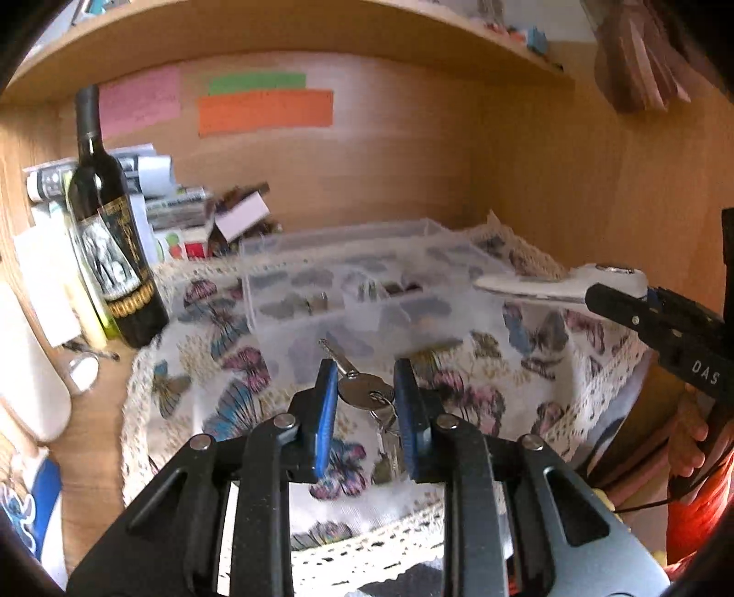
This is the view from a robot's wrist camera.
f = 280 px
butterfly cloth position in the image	[220, 363]
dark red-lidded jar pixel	not in view
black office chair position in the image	no black office chair in this image
